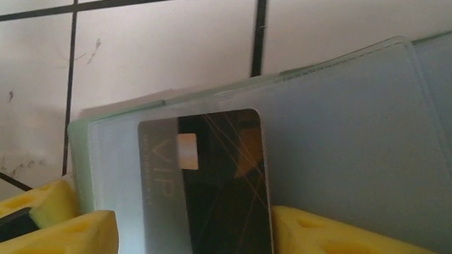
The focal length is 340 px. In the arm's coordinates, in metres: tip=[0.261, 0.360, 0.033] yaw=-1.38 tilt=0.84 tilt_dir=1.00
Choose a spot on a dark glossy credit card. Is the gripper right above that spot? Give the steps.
Dark glossy credit card: pixel (209, 201)
Going straight down, the gripper lands at: (205, 221)
Error right in the image ≈ 0.002 m
Error up in the image ≈ 0.006 m
Image right, in the arm's axes = (cos(yaw), sin(yaw)) = (cos(-1.38), sin(-1.38)) = (0.190, -0.982)
Image up, in the arm's axes = (-sin(yaw), cos(yaw)) = (0.982, 0.190)
Move = error right × image right + error up × image up = 0.002 × (0.190, -0.982) + 0.006 × (0.982, 0.190) = (0.006, -0.001) m
Goal = tip + move = (0.261, 0.360) + (0.006, -0.001) = (0.267, 0.359) m
Length of the move = √(0.006² + (-0.001)²) = 0.006 m
Lined up (within 0.02 m)? 0.006 < 0.02, so yes
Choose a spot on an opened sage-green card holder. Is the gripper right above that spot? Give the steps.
Opened sage-green card holder: pixel (81, 150)
Going straight down, the gripper lands at: (205, 221)
Error right in the image ≈ -0.075 m
Error up in the image ≈ 0.018 m
Image right, in the arm's axes = (cos(yaw), sin(yaw)) = (cos(-1.38), sin(-1.38)) = (0.190, -0.982)
Image up, in the arm's axes = (-sin(yaw), cos(yaw)) = (0.982, 0.190)
Move = error right × image right + error up × image up = -0.075 × (0.190, -0.982) + 0.018 × (0.982, 0.190) = (0.003, 0.077) m
Goal = tip + move = (0.261, 0.360) + (0.003, 0.077) = (0.264, 0.437) m
Length of the move = √(0.003² + 0.077²) = 0.077 m
Lined up (within 0.02 m)? 0.077 ≥ 0.02, so no
